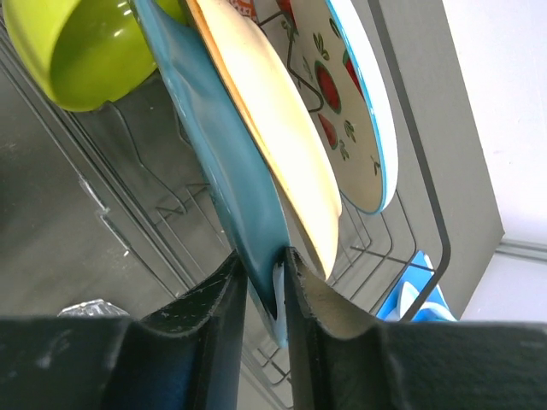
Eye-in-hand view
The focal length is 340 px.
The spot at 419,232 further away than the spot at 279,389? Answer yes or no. Yes.
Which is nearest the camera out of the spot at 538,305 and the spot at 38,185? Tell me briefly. the spot at 38,185
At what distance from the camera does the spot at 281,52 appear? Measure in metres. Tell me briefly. About 0.29 m.
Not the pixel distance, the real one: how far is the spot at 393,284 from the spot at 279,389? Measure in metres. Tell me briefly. roughly 0.23 m
